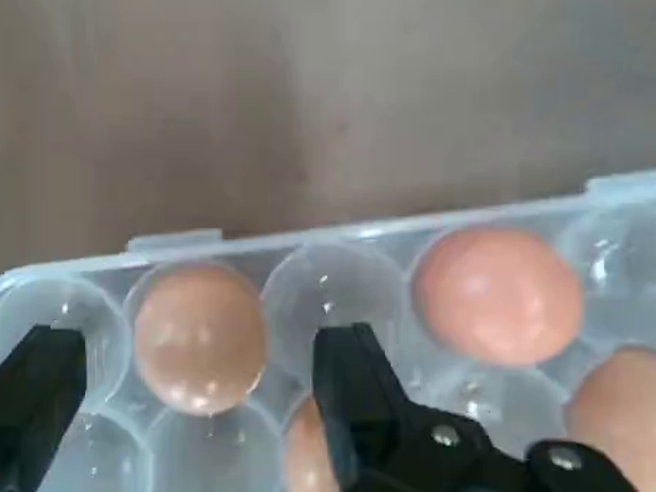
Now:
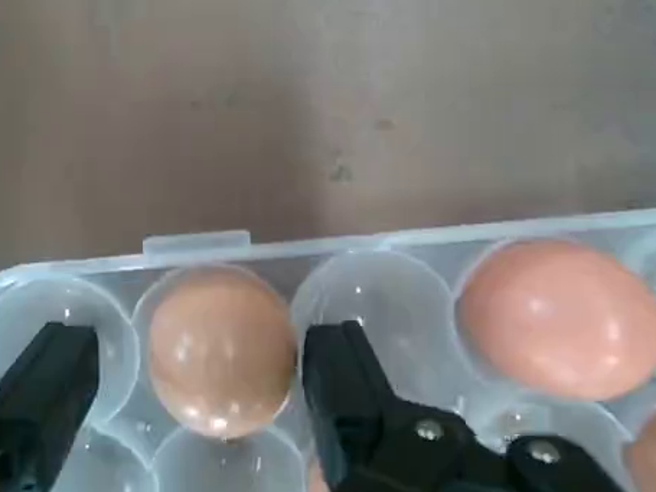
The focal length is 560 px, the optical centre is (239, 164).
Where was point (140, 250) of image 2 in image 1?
[126, 249]
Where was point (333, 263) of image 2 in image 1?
[299, 255]
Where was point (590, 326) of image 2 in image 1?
[519, 301]
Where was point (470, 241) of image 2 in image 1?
[418, 231]
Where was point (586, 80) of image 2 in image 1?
[524, 80]
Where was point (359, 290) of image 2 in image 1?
[324, 279]
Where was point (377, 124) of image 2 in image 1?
[337, 128]
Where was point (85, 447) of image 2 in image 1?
[85, 429]
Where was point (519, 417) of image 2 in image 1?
[473, 386]
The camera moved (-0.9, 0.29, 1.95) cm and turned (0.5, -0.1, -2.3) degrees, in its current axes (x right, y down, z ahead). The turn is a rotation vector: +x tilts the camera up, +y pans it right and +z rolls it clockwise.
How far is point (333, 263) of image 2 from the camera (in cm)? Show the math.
Match in image 1: (299, 255)
Lens distortion: small
Corrected for the turn = (299, 255) rotated by (-0.5, 0.1, 2.3) degrees = (296, 262)
Parallax in x = 296 − 333 = -37 px
Pixels from centre = 296 − 239 = 57 px
Depth = (focal length × move right − pixels from centre × move ahead) / parallax = (560 × (-0.9) − 57 × 1.95) / (-37) = (-504 − 111.15) / (-37) = -615.15 / (-37) = 16.6 cm
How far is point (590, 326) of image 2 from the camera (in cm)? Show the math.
Match in image 1: (519, 301)
Lens distortion: small
Corrected for the turn = (519, 301) rotated by (-0.5, 0.1, 2.3) degrees = (515, 318)
Parallax in x = 515 − 590 = -75 px
Pixels from centre = 515 − 239 = 276 px
Depth = (focal length × move right − pixels from centre × move ahead) / parallax = (560 × (-0.9) − 276 × 1.95) / (-75) = (-504 − 538.2) / (-75) = -1042.2 / (-75) = 13.9 cm
